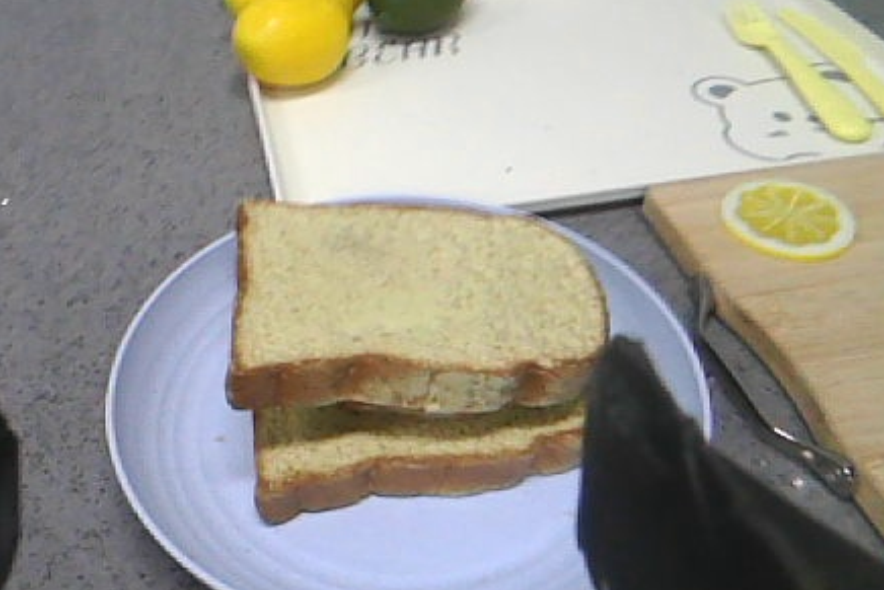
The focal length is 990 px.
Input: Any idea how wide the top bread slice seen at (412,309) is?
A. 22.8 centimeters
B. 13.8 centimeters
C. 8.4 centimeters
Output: B
